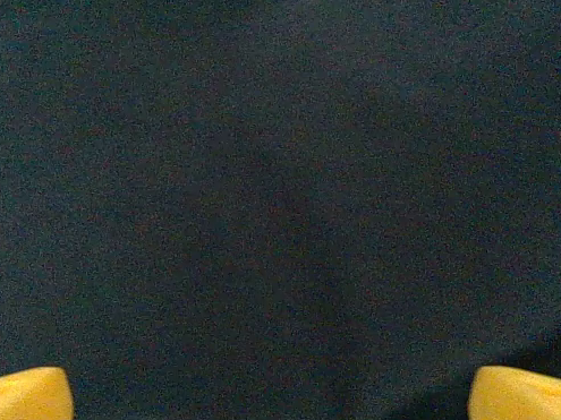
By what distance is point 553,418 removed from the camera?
69mm

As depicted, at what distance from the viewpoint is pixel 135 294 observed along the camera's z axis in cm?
15.1

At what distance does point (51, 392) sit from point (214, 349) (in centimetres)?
7.1

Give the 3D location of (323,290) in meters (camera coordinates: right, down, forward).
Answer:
(0.015, 0.028, 0.153)

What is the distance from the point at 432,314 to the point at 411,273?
0.052 feet

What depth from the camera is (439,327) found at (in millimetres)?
154

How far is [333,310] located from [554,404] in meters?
0.086

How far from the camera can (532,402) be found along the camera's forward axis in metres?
0.074

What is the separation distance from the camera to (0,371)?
151 millimetres

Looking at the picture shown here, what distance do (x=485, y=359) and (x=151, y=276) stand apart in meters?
0.119

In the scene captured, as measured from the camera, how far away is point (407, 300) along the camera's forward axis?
0.154m

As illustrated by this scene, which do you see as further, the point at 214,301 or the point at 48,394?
the point at 214,301

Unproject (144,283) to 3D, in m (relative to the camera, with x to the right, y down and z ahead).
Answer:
(-0.047, 0.025, 0.151)

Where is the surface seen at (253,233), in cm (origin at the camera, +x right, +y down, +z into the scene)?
(-0.9, 0.8, 15.1)

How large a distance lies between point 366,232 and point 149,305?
0.259 ft

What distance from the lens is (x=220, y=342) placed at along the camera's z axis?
15.0 cm

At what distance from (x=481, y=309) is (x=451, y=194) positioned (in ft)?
0.136

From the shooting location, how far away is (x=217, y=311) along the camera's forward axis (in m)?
0.151

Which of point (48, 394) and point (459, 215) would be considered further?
point (459, 215)

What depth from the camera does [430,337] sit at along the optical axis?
15.4cm
